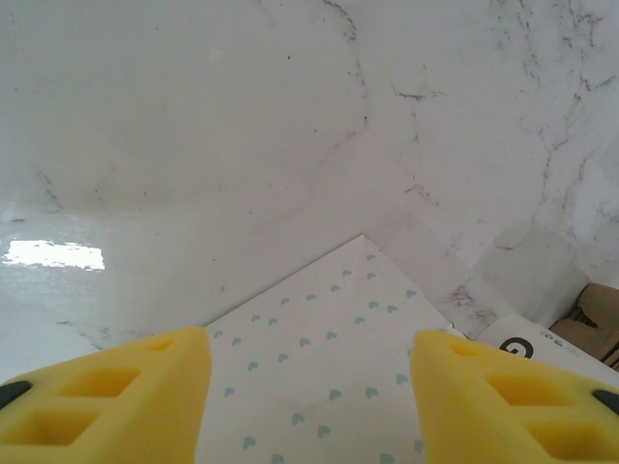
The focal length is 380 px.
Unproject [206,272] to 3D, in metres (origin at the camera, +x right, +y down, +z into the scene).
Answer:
(-0.036, 0.015, 0.136)

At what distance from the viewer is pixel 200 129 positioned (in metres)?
0.110

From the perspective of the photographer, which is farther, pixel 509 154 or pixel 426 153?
pixel 509 154

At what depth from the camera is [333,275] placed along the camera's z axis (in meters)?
0.154

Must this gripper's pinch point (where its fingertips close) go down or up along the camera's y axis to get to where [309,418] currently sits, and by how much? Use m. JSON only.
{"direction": "down", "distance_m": 0.034}

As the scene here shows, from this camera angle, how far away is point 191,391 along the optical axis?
8.3 cm

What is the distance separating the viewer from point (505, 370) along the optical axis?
0.229ft

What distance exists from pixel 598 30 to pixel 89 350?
0.245 metres

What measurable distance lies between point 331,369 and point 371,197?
69 mm

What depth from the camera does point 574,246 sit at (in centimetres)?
26.2

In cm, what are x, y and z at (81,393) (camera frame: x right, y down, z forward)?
(-4.1, 3.0, 6.8)

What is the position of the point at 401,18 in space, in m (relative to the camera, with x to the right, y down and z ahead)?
(0.031, -0.069, 0.122)

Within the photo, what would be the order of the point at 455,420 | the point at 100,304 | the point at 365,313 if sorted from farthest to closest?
the point at 365,313, the point at 100,304, the point at 455,420

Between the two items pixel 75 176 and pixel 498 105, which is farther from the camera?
pixel 498 105

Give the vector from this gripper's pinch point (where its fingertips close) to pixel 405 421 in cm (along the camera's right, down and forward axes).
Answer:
(3.1, 3.3, 2.8)

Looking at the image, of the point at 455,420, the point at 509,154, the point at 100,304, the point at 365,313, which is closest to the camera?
the point at 455,420

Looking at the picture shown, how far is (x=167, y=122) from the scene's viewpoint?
0.346ft

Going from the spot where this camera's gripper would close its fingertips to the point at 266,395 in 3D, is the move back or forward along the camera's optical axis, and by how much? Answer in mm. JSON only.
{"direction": "forward", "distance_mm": 40}

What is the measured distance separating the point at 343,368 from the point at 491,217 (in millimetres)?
120

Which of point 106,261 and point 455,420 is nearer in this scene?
point 455,420

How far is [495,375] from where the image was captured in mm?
69

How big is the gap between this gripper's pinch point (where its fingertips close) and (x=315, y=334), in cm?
5.1

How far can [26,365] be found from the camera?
0.122 metres

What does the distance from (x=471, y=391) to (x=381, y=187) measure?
3.97 inches

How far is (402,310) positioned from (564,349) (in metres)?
0.157

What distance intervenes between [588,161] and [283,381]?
0.693 feet

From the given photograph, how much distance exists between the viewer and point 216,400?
0.136 metres
